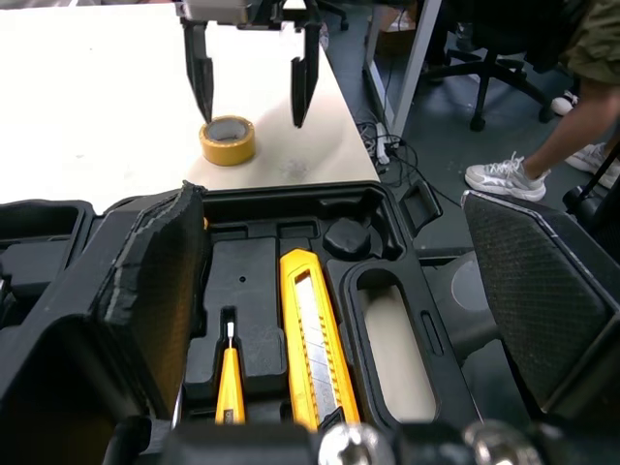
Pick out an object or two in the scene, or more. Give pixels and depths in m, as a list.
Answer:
- yellow utility knife [316,339]: 0.219 m

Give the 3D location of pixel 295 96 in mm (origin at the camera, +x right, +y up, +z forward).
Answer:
(-12, 107, 302)

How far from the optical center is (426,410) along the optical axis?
19.7 centimetres

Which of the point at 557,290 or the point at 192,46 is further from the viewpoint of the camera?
the point at 192,46

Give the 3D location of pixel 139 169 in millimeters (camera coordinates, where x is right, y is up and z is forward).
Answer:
(-162, 59, 357)

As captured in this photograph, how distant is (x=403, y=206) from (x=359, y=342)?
0.339ft

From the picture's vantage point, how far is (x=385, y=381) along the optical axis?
20.8 cm

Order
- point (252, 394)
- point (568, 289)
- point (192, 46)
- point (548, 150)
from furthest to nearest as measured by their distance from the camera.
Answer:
point (548, 150), point (192, 46), point (252, 394), point (568, 289)

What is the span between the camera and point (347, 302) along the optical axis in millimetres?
229

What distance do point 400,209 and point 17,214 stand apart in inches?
10.41

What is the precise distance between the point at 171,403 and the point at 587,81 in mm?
1351

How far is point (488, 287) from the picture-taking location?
0.088 meters

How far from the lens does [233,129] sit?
36.4cm

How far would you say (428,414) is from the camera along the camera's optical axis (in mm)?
195

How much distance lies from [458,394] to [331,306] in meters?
0.086

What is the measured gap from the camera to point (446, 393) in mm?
188

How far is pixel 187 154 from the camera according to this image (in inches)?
14.75

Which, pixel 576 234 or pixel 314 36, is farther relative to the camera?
pixel 314 36
